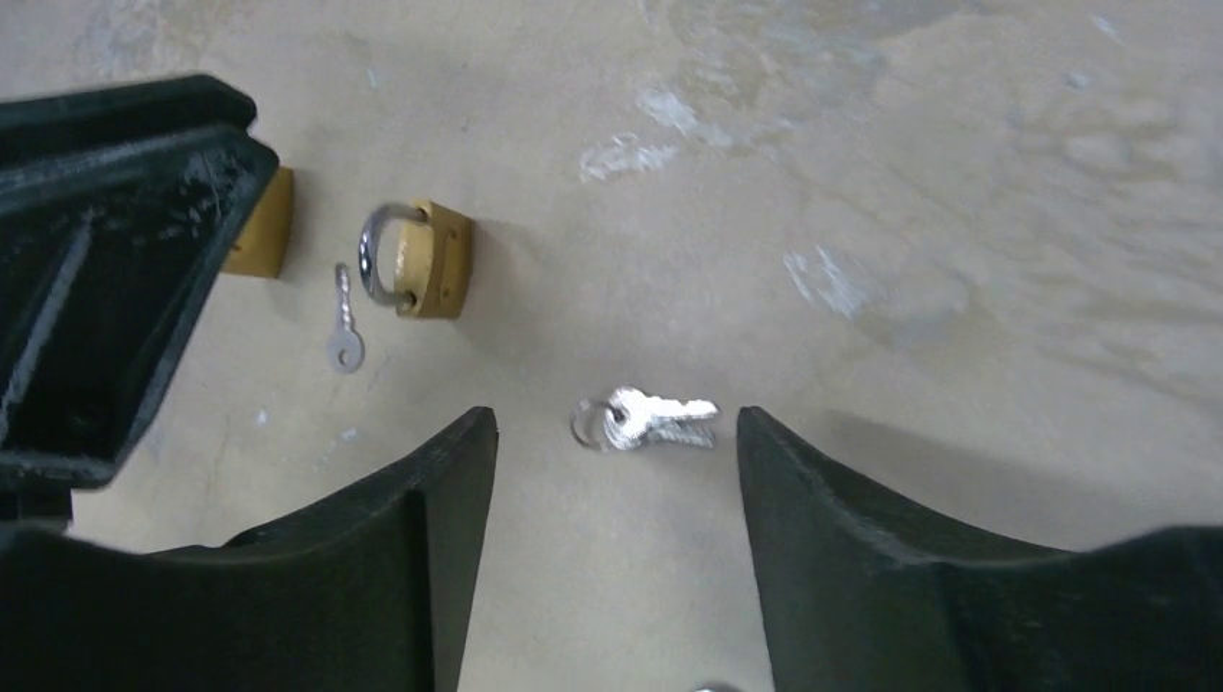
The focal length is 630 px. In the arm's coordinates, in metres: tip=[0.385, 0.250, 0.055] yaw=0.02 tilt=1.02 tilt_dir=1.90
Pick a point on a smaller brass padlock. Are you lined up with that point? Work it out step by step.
Smaller brass padlock: at (426, 294)
Going straight down, the gripper lands at: (682, 413)
Error right in the image ≈ -0.081 m
Error up in the image ≈ 0.039 m
Image right, in the arm's axes = (cos(yaw), sin(yaw)) = (cos(0.02), sin(0.02)) = (1.000, 0.020)
Image up, in the arm's axes = (-sin(yaw), cos(yaw)) = (-0.020, 1.000)
Move = error right × image right + error up × image up = -0.081 × (1.000, 0.020) + 0.039 × (-0.020, 1.000) = (-0.082, 0.037) m
Target = tip + move = (0.385, 0.250) + (-0.082, 0.037) = (0.303, 0.287) m
Length of the move = √((-0.082)² + 0.037²) = 0.090 m
Lined up (within 0.02 m)? 0.090 ≥ 0.02, so no
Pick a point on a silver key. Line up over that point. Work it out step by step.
Silver key: at (345, 346)
Going straight down, the gripper lands at: (682, 413)
Error right in the image ≈ -0.143 m
Error up in the image ≈ 0.024 m
Image right, in the arm's axes = (cos(yaw), sin(yaw)) = (cos(0.02), sin(0.02)) = (1.000, 0.020)
Image up, in the arm's axes = (-sin(yaw), cos(yaw)) = (-0.020, 1.000)
Move = error right × image right + error up × image up = -0.143 × (1.000, 0.020) + 0.024 × (-0.020, 1.000) = (-0.143, 0.021) m
Target = tip + move = (0.385, 0.250) + (-0.143, 0.021) = (0.242, 0.271) m
Length of the move = √((-0.143)² + 0.021²) = 0.145 m
Lined up to begin with (within 0.02 m)? 0.145 ≥ 0.02, so no
